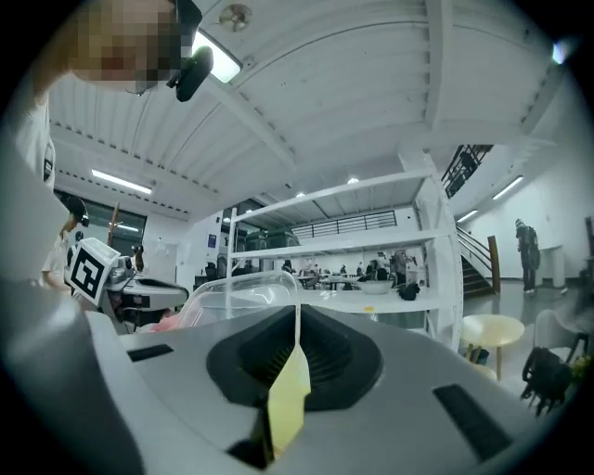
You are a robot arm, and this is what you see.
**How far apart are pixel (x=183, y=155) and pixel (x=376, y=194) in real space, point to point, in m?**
2.659 m

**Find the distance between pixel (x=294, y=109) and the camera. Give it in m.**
1.237 m

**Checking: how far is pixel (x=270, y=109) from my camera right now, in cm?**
121.3 cm

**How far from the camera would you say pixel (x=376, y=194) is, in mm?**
1079 mm

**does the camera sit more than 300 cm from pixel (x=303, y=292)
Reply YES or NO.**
NO

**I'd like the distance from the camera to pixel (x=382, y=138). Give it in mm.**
1391 mm

